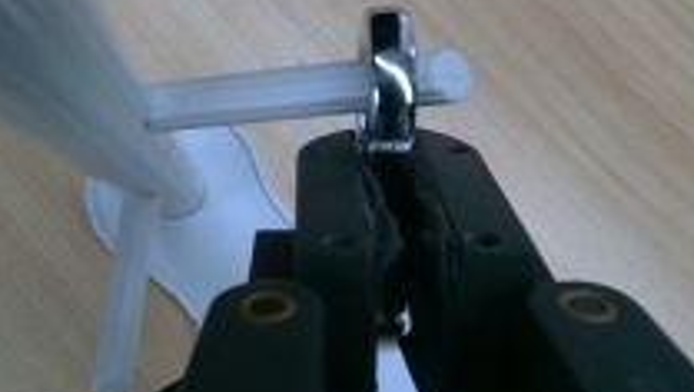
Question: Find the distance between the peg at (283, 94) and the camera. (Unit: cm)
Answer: Approx. 9.5 centimeters.

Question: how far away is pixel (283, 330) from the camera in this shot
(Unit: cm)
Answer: Approx. 6.9 centimeters.

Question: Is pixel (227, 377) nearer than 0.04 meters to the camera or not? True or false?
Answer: False.

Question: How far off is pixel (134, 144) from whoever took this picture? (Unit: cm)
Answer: Approx. 11.5 centimeters.

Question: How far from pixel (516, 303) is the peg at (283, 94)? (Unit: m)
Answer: Approx. 0.040 meters.

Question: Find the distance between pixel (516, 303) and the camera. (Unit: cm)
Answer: Approx. 7.9 centimeters.

